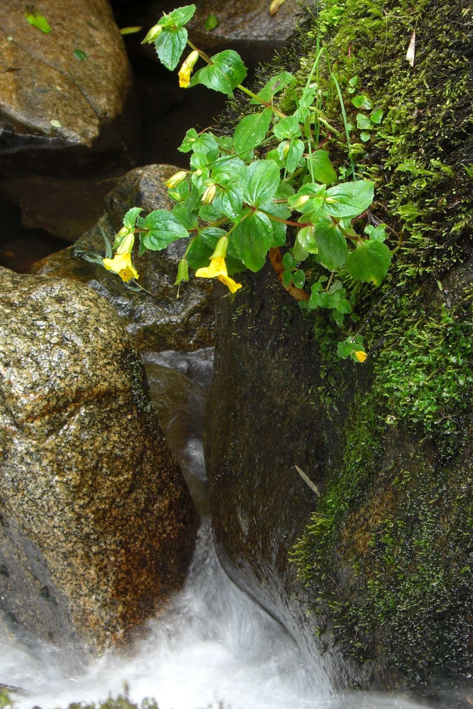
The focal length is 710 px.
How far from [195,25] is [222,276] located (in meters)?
7.32

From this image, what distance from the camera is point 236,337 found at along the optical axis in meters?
3.12

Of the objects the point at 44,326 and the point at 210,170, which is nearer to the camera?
the point at 210,170

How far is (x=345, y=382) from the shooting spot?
2.55 metres

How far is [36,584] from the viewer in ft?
10.1

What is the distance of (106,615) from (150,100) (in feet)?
19.9

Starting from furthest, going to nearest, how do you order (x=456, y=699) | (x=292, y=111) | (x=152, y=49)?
(x=152, y=49), (x=292, y=111), (x=456, y=699)

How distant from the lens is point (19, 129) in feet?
22.9

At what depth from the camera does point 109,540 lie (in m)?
3.08

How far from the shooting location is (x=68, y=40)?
7380 millimetres

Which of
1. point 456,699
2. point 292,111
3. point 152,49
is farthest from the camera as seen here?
point 152,49

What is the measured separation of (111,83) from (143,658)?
19.7 feet

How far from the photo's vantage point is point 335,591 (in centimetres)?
248

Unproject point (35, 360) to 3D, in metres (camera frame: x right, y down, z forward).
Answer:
(-0.84, 0.02, 3.01)

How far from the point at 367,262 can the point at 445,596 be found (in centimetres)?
105

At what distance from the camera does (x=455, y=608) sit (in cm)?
216

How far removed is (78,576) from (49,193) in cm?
441

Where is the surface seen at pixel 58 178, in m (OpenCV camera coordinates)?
(-1.67, -1.66, 6.72)

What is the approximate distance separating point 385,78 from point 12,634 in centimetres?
279

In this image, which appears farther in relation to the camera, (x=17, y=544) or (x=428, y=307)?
(x=17, y=544)

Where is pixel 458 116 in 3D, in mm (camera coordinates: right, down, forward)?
(746, -804, 2338)

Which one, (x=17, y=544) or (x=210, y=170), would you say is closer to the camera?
(x=210, y=170)

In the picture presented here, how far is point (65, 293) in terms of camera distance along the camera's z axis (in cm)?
328
